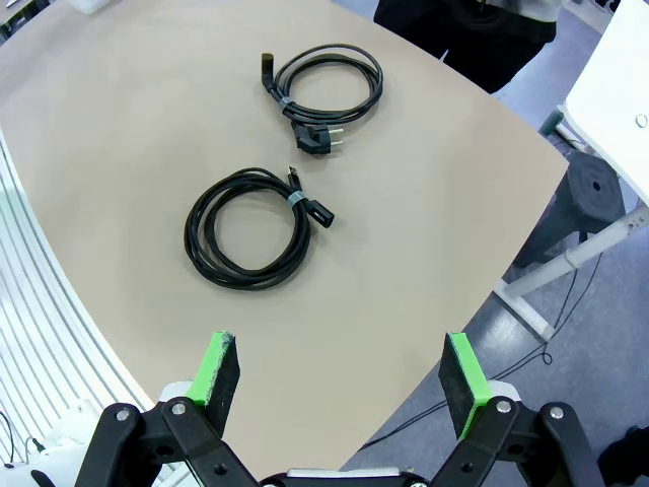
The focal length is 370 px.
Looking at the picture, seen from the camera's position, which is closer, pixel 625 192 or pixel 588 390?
pixel 588 390

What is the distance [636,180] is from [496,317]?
860 mm

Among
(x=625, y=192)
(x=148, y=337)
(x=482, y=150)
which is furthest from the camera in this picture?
(x=625, y=192)

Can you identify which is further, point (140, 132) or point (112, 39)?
point (112, 39)

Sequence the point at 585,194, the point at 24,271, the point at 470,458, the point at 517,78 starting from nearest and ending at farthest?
the point at 470,458 < the point at 24,271 < the point at 585,194 < the point at 517,78

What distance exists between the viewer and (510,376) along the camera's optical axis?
1163 millimetres

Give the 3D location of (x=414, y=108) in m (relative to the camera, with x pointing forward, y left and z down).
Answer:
(0.461, -0.119, -0.194)

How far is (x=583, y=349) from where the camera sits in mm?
1185

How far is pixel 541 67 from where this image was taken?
1.736 metres

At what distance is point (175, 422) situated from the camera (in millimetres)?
83

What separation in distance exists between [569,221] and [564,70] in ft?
4.716

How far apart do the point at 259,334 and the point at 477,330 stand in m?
1.071

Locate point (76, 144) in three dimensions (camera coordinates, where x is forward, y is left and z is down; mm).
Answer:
(444, 374, -160)

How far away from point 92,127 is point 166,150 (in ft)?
0.516

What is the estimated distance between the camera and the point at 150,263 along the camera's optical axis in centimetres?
38.5

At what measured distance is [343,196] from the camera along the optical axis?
1.362ft

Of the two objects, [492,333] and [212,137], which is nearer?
[212,137]

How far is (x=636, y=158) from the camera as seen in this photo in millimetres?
477

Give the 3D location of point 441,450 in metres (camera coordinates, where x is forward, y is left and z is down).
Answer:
(1.105, -0.403, 0.695)

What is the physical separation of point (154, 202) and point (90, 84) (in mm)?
305

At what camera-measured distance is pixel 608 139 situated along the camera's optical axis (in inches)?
19.07

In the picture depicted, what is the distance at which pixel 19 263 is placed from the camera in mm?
533

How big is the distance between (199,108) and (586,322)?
5.059ft
